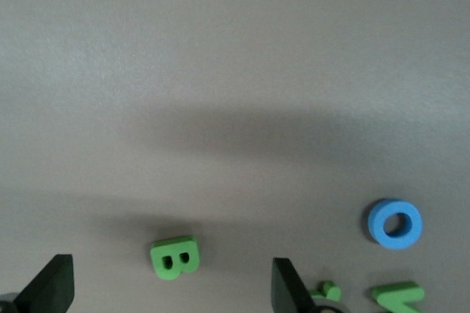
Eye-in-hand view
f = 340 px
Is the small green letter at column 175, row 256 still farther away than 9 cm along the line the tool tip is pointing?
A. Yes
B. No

B

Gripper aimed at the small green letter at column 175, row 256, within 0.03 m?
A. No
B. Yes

B

